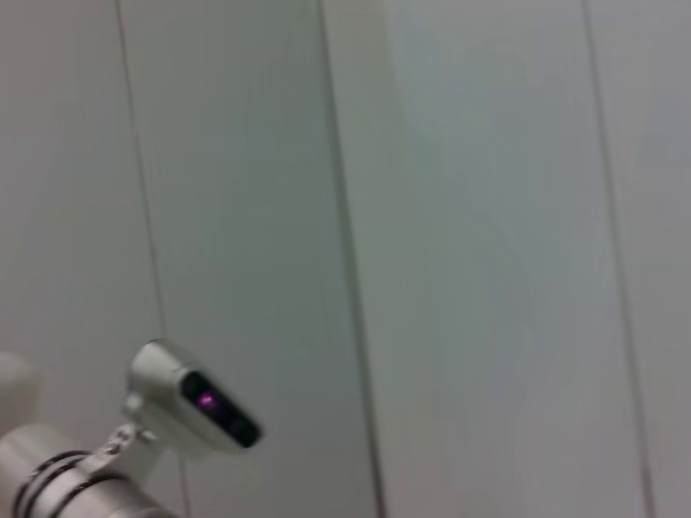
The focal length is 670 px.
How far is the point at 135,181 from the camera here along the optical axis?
116.5 centimetres

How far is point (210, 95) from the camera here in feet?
3.868

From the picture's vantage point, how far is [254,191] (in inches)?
47.74

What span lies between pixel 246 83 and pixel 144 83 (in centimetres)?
17.1

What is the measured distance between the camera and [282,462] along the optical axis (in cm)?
123.4

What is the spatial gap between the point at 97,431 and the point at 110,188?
16.24 inches

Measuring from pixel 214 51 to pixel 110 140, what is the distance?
233 mm

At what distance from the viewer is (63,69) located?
3.700 ft

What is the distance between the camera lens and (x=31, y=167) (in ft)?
3.671

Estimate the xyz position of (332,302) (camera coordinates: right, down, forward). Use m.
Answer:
(-0.025, 0.082, 1.249)

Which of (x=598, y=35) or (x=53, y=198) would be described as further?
(x=53, y=198)

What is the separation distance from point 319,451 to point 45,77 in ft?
2.631

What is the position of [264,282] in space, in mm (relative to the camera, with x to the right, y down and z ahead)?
(-147, 43, 1223)

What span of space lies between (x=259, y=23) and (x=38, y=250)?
535 millimetres

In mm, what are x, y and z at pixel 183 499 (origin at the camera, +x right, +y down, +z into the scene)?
(-282, 420, 1185)

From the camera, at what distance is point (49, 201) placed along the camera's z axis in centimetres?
112.8

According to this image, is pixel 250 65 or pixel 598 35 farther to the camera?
pixel 250 65

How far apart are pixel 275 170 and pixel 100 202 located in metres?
0.301

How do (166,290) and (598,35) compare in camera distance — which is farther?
(166,290)

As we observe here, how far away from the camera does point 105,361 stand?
1.159m

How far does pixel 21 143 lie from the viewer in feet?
3.654
